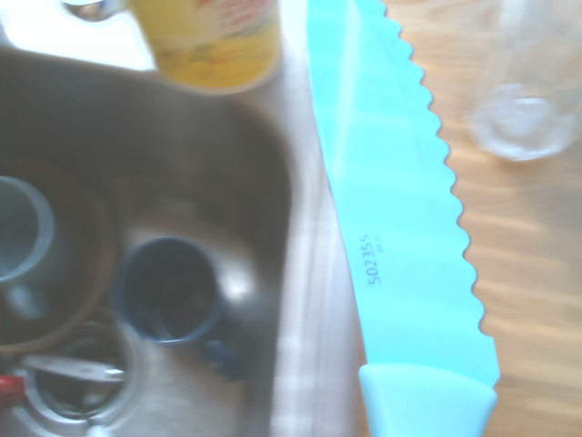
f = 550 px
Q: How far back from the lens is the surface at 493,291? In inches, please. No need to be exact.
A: Somewhere near 13 in.
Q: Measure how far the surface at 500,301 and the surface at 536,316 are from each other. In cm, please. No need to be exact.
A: Just about 2 cm.
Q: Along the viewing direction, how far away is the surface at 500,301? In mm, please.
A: Maybe 332 mm.
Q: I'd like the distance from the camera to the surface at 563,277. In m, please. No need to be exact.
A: Approximately 0.34 m.
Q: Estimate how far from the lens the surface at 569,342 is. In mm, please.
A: Roughly 326 mm from the viewpoint.
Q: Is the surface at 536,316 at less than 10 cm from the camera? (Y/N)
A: N
